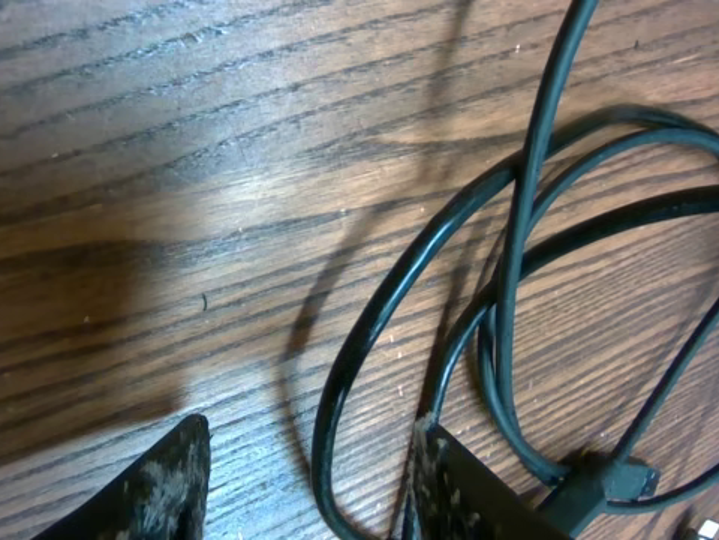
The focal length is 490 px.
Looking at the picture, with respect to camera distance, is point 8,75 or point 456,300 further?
point 456,300

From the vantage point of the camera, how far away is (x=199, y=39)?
0.296ft

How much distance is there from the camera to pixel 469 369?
141mm

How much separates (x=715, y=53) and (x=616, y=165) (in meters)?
0.053

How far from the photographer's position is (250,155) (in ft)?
0.325

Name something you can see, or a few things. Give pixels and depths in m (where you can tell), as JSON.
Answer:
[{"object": "black cables", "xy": [542, 150]}, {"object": "small black plug", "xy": [602, 480], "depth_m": 0.163}]

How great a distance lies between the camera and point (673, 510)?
21.2cm

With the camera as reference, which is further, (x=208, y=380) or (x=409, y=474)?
(x=409, y=474)

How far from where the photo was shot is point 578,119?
14.1 centimetres

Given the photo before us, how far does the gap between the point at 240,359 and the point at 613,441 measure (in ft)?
0.478

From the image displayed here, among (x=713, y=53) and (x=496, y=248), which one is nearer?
(x=496, y=248)

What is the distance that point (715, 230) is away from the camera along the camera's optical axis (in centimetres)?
18.3

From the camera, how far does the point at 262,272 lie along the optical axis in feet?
0.346

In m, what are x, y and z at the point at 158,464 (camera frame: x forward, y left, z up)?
(0.070, 0.030, -0.029)

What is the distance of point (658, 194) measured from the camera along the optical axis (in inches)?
6.46

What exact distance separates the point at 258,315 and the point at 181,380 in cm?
2.1

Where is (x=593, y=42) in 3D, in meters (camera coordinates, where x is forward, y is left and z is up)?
(0.137, -0.064, 0.062)

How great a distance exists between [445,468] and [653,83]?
138 millimetres
